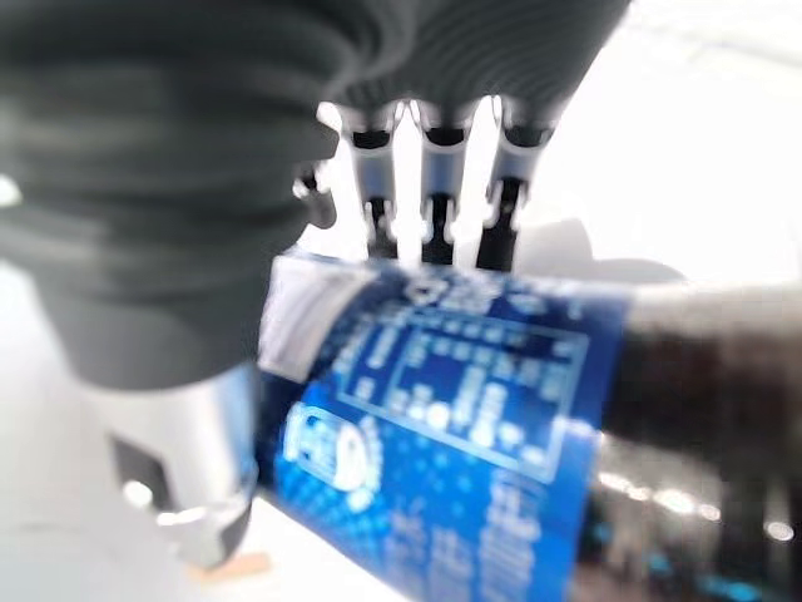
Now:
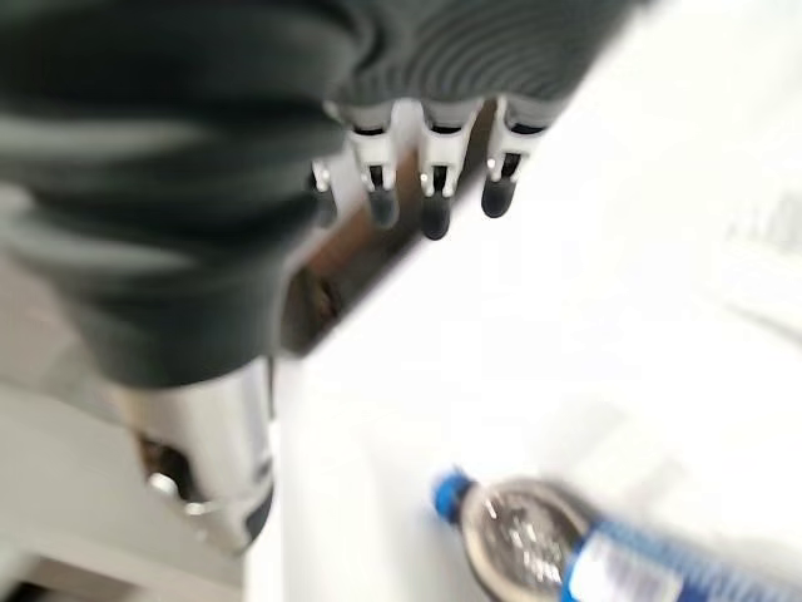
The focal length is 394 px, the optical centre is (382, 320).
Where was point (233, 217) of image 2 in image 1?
on the gripper
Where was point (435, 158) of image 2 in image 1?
moved
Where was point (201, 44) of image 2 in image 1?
on the gripper
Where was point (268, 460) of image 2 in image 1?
on the gripper
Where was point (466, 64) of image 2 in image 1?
on the gripper
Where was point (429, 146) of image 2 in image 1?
moved
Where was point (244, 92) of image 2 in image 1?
on the gripper
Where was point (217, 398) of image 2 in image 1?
on the gripper
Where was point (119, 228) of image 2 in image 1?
on the gripper
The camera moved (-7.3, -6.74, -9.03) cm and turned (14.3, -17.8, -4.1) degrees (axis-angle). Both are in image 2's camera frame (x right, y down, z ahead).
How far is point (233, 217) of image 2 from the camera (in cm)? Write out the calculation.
In image 1: it moves with the camera, so can't triangulate
Estimated depth ≈ 5.2 cm
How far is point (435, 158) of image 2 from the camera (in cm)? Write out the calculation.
In image 1: it moved, so can't triangulate
Estimated depth ≈ 16.5 cm
